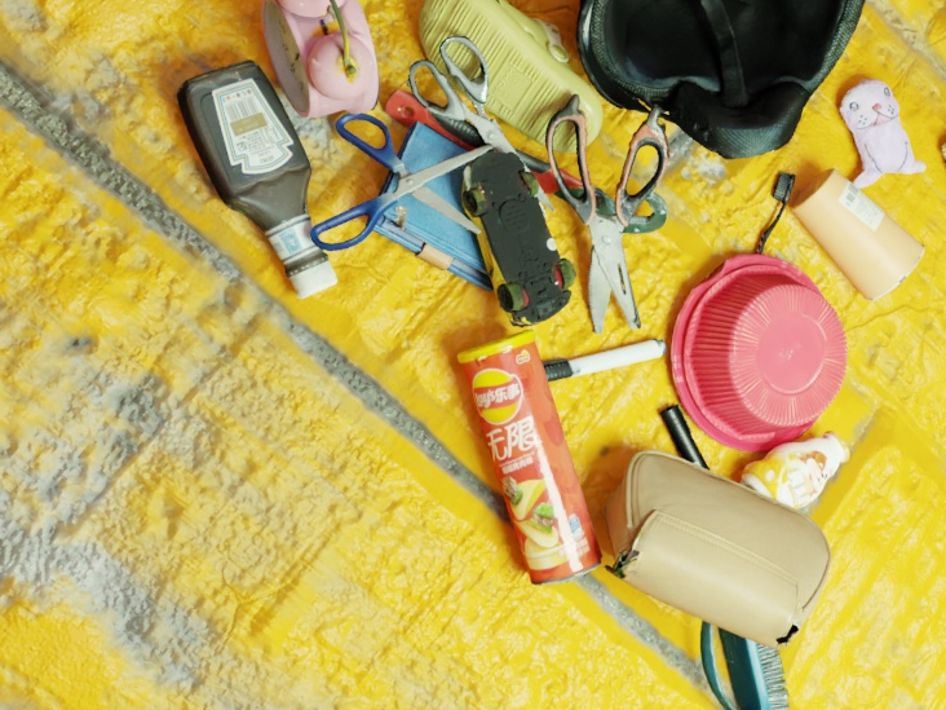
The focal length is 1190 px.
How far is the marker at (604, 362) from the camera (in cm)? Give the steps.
Edges: (545, 371), (666, 347)
Real size parallel to the image plane ≈ 11.4 cm
Apparent size = √((666 − 545)² + (371 − 347)²) = 123 px
Distance from the camera = focal length × real size ÷ apparent size = 1190 × 11.4 ÷ 123 = 110.3 cm
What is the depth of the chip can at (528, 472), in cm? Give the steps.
Edges: (493, 342), (567, 579)
Real size parallel to the image plane ≈ 21.8 cm
Apparent size = √((567 − 493)² + (579 − 342)²) = 248 px
Distance from the camera = focal length × real size ÷ apparent size = 1190 × 21.8 ÷ 248 = 104.6 cm
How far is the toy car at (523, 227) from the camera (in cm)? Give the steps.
Edges: (483, 154), (549, 318)
Real size parallel to the image plane ≈ 15.3 cm
Apparent size = √((549 − 483)² + (318 − 154)²) = 177 px
Distance from the camera = focal length × real size ÷ apparent size = 1190 × 15.3 ÷ 177 = 102.9 cm
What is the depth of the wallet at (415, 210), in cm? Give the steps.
Edges: (376, 227), (491, 285)
Real size parallel to the image plane ≈ 11.4 cm
Apparent size = √((491 − 376)² + (285 − 227)²) = 129 px
Distance from the camera = focal length × real size ÷ apparent size = 1190 × 11.4 ÷ 129 = 105.2 cm
